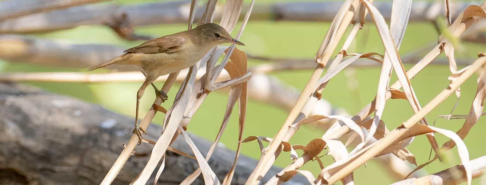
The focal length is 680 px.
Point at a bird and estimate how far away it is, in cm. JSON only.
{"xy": [169, 56], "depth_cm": 59.6}
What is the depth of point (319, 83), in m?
0.482
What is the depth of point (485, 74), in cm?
47.2
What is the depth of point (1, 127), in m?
0.732
